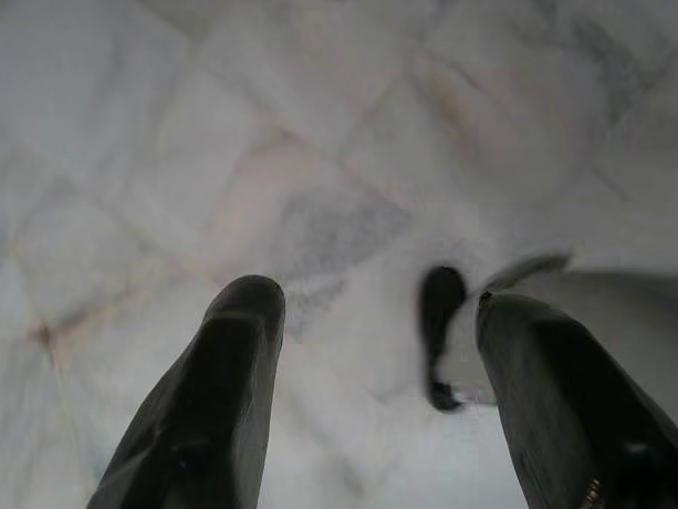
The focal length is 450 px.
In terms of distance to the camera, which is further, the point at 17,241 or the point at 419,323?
the point at 17,241

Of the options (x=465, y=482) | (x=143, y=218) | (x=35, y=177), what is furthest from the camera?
(x=35, y=177)

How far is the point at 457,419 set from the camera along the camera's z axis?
0.64 meters

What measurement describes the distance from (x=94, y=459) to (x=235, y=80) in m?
0.65

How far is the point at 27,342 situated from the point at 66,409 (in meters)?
0.13

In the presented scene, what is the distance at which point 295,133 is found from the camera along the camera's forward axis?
2.231 feet

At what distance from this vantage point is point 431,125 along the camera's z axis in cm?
65.5

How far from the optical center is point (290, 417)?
68.0 centimetres

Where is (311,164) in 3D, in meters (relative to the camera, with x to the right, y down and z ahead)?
(-0.041, -0.135, 0.677)

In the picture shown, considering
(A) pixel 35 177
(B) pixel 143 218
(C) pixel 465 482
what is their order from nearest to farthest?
(C) pixel 465 482
(B) pixel 143 218
(A) pixel 35 177

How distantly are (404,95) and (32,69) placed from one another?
0.72 metres

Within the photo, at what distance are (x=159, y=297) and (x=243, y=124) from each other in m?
0.30

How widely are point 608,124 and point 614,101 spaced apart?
3.3 cm

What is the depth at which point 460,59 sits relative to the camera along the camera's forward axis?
2.138 ft

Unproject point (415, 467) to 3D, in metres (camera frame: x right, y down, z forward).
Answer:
(0.111, 0.309, 0.652)

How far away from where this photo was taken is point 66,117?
0.82 meters

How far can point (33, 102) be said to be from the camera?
33.46 inches

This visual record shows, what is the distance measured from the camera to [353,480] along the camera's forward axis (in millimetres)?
665

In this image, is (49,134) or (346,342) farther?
(49,134)

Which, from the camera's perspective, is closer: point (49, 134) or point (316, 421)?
point (316, 421)

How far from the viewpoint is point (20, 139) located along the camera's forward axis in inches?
32.93

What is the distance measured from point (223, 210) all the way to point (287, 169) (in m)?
0.12

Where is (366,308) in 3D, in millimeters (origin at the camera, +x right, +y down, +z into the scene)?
(41, 79, 665)
